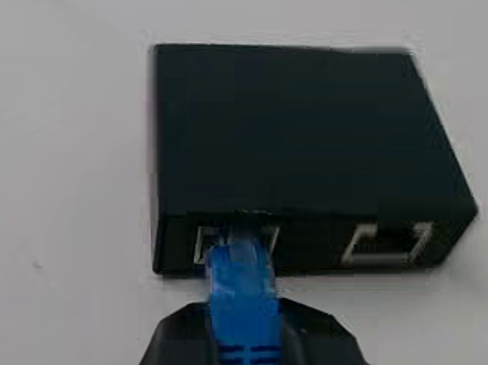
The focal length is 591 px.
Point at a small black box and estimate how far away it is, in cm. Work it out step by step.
Position in the image: (300, 148)
Edges: (152, 159), (457, 159)
Span in the image = 457 - 152 = 305 px
Actual span ~ 5.7 cm
Depth = focal length * actual span / span in the image = 591 * 5.7 / 305 = 11.0 cm
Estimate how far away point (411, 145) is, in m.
0.112
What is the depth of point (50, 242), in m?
0.118
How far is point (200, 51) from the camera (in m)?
0.123
